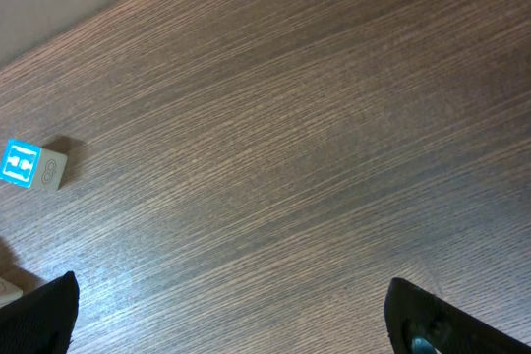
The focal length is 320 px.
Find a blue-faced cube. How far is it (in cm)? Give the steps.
Location: (32, 165)
Endpoints: (25, 187), (37, 147)
Apparent size = sqrt((37 - 25)^2 + (187 - 147)^2) = 42 px
Physical size ≈ 3.0 cm
Depth = focal length * physical size / apparent size = 320 * 3.0 / 42 = 22.9 cm
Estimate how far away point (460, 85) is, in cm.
21.9
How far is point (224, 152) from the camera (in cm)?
23.9
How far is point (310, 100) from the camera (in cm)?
23.4
